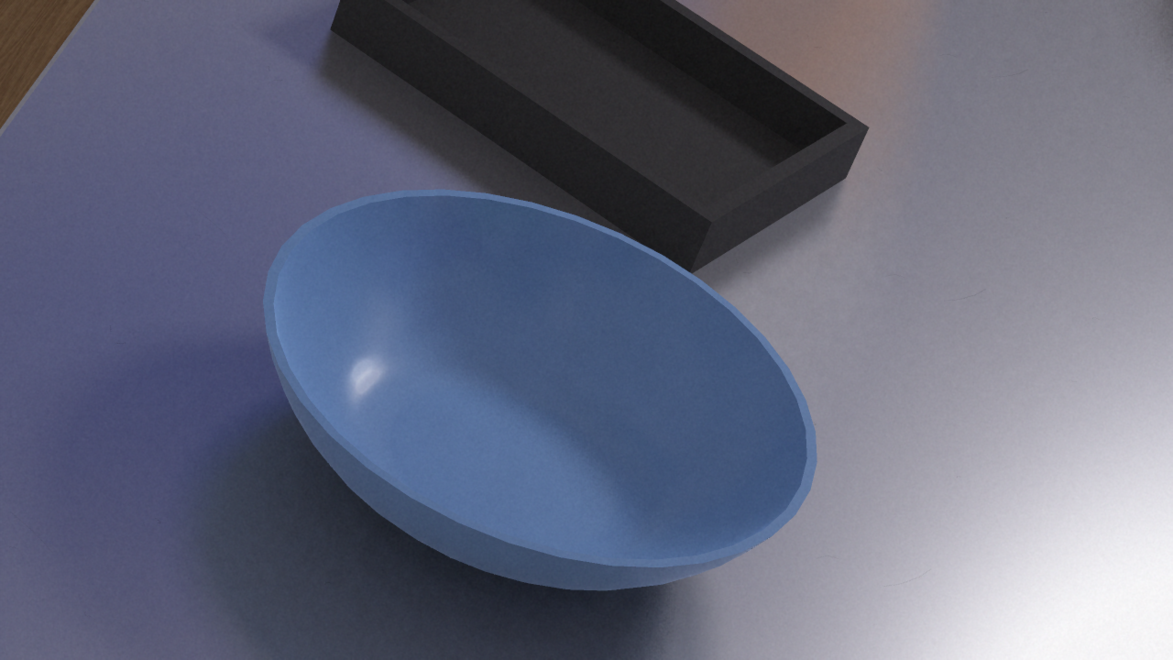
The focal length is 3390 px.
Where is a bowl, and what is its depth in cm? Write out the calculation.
Location: (535, 390)
Edge pixels: (265, 287), (802, 502)
Size in the image = √((802 − 265)² + (502 − 287)²) = 578 px
Actual size ≈ 15.8 cm
Depth = focal length × actual size / size in the image = 3390 × 15.8 / 578 = 92.7 cm
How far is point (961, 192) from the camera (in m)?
1.18
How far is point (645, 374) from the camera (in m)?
0.99
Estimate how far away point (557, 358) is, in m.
1.00
